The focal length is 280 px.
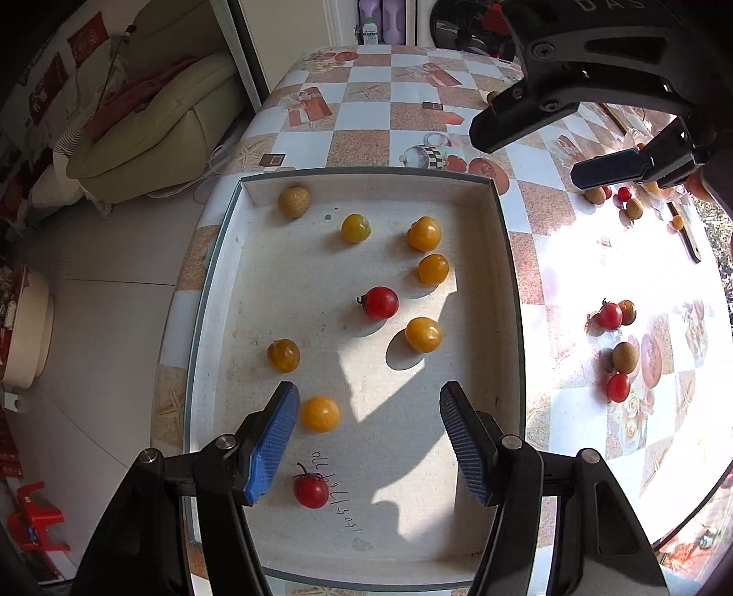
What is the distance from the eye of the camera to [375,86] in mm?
297

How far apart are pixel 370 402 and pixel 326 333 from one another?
55mm

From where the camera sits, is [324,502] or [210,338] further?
[210,338]

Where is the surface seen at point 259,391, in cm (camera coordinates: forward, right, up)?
(18.1, -7.7, -5.5)

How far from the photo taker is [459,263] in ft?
0.67

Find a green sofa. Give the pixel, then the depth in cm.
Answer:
(156, 133), 60.0 cm

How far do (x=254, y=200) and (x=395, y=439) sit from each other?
0.23m

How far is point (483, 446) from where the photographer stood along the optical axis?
0.07m

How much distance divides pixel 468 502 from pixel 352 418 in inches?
3.94

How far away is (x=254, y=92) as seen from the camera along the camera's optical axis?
0.78 m

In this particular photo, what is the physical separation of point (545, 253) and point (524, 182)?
3.29 inches

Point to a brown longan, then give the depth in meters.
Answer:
(293,202), 0.205 meters

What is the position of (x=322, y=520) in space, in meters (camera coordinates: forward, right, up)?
(0.151, -0.031, -0.139)

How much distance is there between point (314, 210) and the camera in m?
0.23

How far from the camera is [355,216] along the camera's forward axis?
0.652 ft

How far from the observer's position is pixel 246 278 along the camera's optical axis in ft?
0.69

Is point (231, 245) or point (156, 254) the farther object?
point (156, 254)

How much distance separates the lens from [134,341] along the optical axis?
0.81 m

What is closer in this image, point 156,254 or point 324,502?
point 324,502

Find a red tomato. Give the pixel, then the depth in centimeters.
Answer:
(310, 489), 14.2 centimeters

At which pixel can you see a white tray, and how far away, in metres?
(506, 294), 0.173 metres

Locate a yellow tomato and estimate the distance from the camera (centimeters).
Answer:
[320,414], 15.6 centimeters
